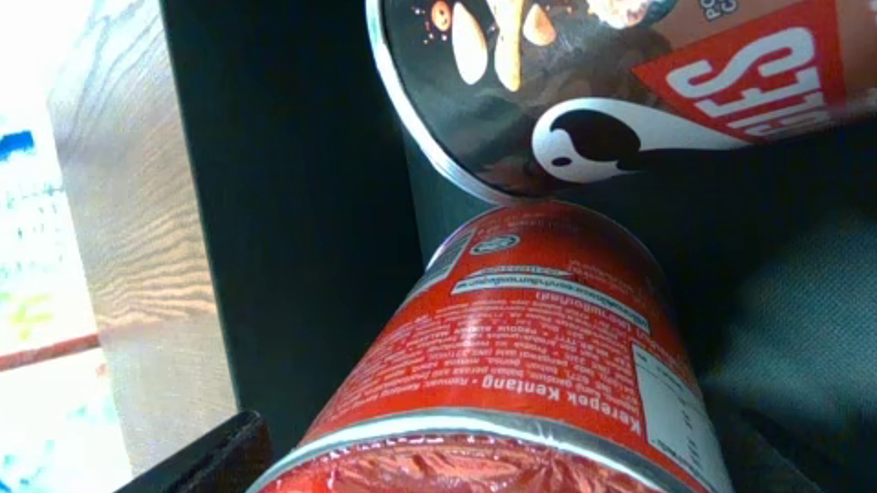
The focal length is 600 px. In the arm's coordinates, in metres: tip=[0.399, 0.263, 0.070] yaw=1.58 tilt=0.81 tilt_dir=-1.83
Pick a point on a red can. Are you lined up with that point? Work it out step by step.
Red can: at (508, 449)
Going straight down, the gripper lands at: (487, 457)
Error right in the image ≈ 0.019 m
Error up in the image ≈ 0.018 m
Image right, in the arm's axes = (cos(yaw), sin(yaw)) = (cos(1.58), sin(1.58)) = (-0.009, 1.000)
Image up, in the arm's axes = (-sin(yaw), cos(yaw)) = (-1.000, -0.009)
Move = error right × image right + error up × image up = 0.019 × (-0.009, 1.000) + 0.018 × (-1.000, -0.009) = (-0.018, 0.019) m
New position = tip + move = (0.399, 0.263) + (-0.018, 0.019) = (0.381, 0.282) m
Length of the move = √((-0.018)² + 0.019²) = 0.026 m
Lined up (within 0.02 m)? 0.026 ≥ 0.02, so no
